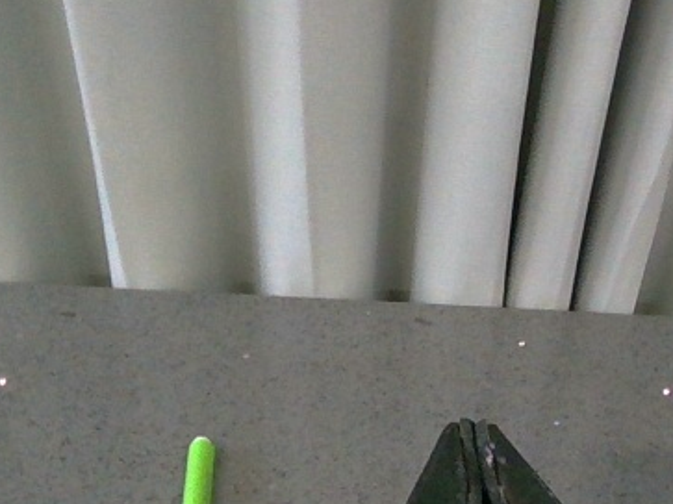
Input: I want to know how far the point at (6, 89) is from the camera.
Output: Roughly 574 millimetres from the viewpoint.
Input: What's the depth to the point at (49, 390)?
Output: It's 522 millimetres away.
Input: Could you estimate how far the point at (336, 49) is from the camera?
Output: About 518 millimetres.
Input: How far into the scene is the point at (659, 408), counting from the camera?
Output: I'd estimate 511 millimetres.
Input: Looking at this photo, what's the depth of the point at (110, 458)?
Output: The depth is 464 millimetres.
